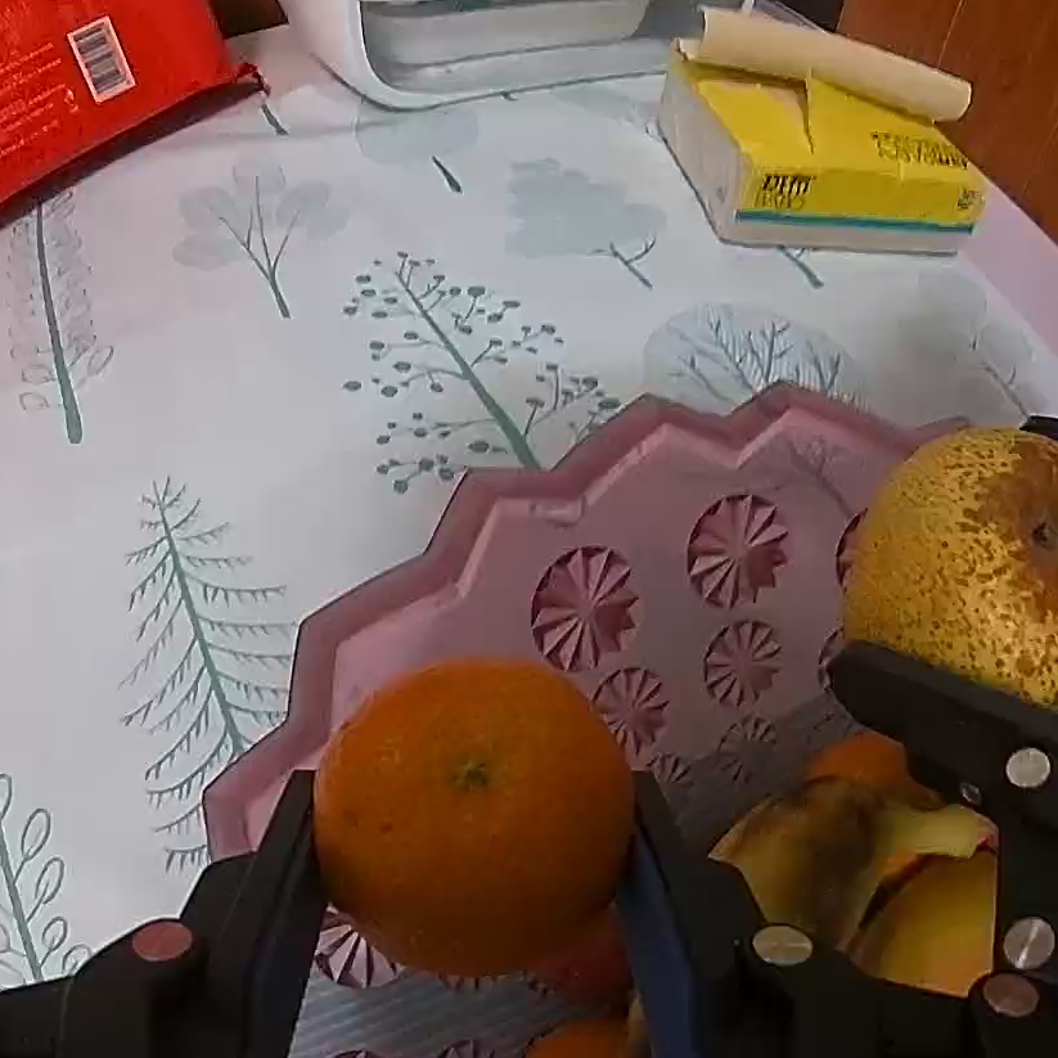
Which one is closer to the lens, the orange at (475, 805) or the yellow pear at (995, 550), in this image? The orange
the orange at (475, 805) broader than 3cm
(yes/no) Yes
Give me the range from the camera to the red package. About 25.8cm
